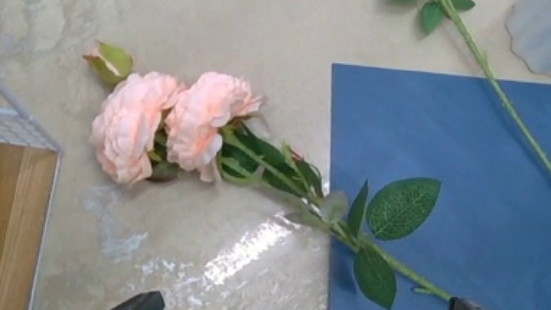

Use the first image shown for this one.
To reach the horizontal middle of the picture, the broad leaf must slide left.
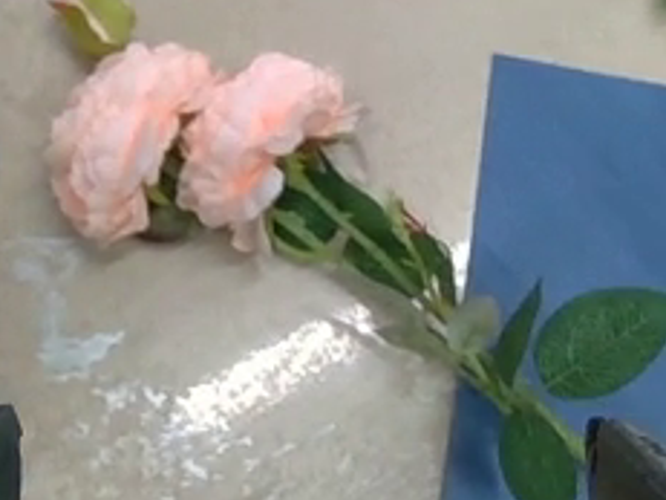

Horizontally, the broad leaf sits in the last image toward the right.
